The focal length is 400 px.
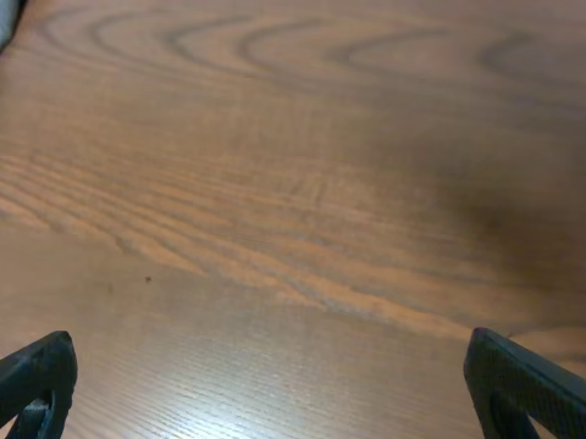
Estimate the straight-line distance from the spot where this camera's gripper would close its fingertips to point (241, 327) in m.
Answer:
0.244

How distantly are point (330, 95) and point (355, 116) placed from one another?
0.035 meters

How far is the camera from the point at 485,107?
14.08 inches

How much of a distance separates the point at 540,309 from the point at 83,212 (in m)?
0.409

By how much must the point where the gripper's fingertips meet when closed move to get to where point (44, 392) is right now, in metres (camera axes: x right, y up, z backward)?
(-0.047, -0.003, 0.013)

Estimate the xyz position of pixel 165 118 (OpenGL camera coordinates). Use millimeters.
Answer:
(-134, 106, -408)

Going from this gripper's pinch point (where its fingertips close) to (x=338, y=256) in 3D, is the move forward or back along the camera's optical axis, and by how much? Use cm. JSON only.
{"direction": "forward", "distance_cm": 24.1}

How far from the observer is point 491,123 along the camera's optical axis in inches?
13.85

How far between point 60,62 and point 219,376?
1.354ft

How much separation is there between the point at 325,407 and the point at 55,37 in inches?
20.53

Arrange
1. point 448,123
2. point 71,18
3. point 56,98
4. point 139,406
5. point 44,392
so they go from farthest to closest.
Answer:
point 71,18
point 56,98
point 448,123
point 139,406
point 44,392

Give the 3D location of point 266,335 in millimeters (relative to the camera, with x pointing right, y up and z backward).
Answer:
(-22, -95, -324)

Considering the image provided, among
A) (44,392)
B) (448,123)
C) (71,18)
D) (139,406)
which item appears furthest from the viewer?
(71,18)

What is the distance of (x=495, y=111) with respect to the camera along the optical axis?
0.355 m

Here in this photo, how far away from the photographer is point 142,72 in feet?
1.422

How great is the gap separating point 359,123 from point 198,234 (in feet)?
0.594

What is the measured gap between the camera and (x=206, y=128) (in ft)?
1.299

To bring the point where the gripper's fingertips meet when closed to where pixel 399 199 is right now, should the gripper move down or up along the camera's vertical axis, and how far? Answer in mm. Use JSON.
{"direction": "up", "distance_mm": 52}

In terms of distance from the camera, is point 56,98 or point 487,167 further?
point 56,98

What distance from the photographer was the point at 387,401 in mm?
296

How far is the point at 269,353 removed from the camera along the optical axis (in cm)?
31.9

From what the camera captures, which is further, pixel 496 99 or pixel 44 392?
pixel 496 99

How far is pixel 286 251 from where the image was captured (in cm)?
34.4

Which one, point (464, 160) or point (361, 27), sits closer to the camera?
point (464, 160)

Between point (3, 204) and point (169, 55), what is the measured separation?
9.61 inches

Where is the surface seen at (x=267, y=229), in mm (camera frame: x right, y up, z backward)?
(-23, -9, -352)

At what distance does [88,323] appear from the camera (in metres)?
0.350
